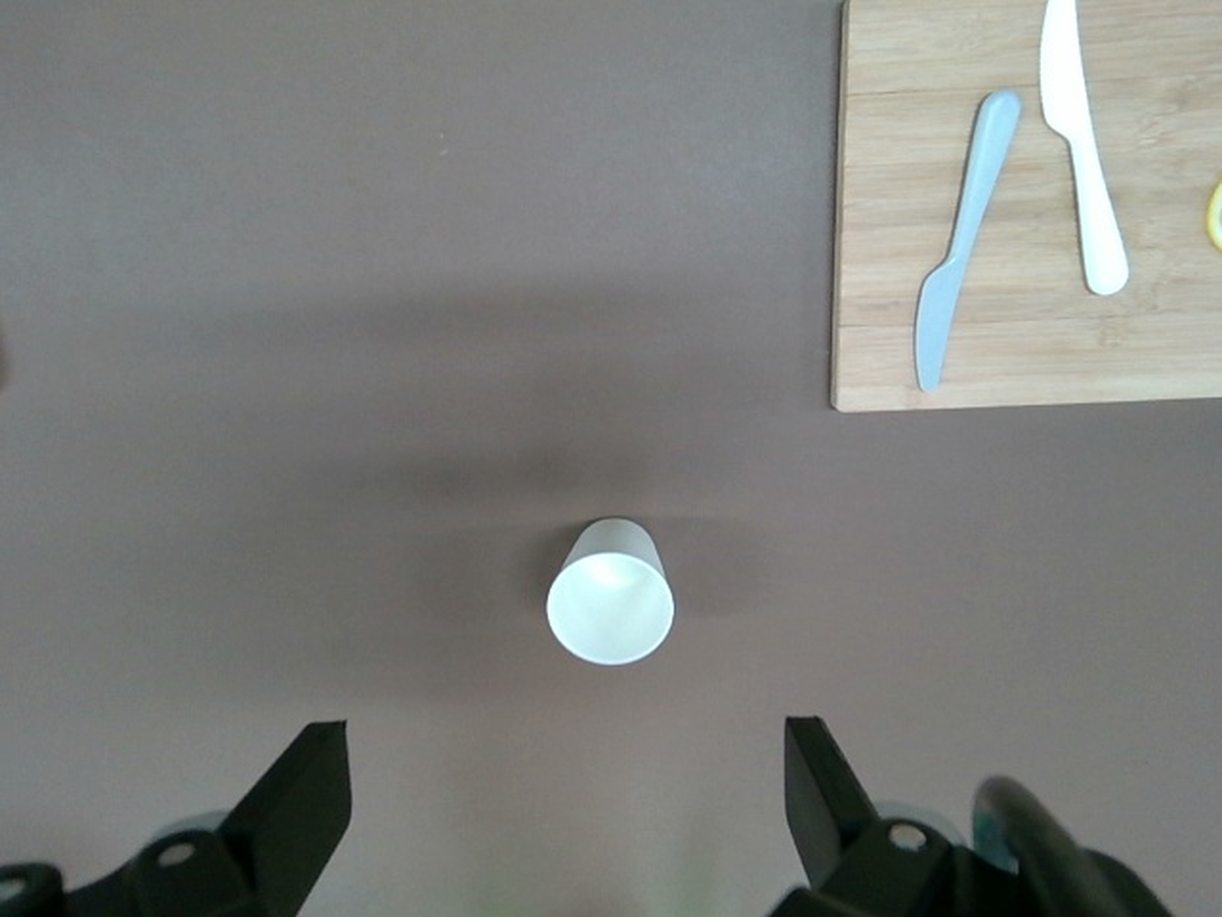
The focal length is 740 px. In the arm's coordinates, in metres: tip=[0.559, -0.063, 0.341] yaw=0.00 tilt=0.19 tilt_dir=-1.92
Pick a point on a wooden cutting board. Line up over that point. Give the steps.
Wooden cutting board: pixel (993, 365)
Where the gripper would land: (627, 400)
Offset right in the picture ≈ 0.231 m
Offset up in the picture ≈ 0.024 m
Picture right, in the arm's axes = (cos(yaw), sin(yaw)) = (cos(0.00), sin(0.00)) = (1.000, 0.000)
Picture up, in the arm's axes = (-sin(yaw), cos(yaw)) = (0.000, 1.000)
Move = offset right · picture right + offset up · picture up = 0.231 · (1.000, 0.000) + 0.024 · (0.000, 1.000) = (0.231, 0.024) m
New position = tip + move = (0.559, -0.063) + (0.231, 0.024) = (0.790, -0.039) m
Length of the move = √(0.231² + 0.024²) = 0.232 m
Lined up before moving (within 0.02 m)? 0.232 ≥ 0.02, so no
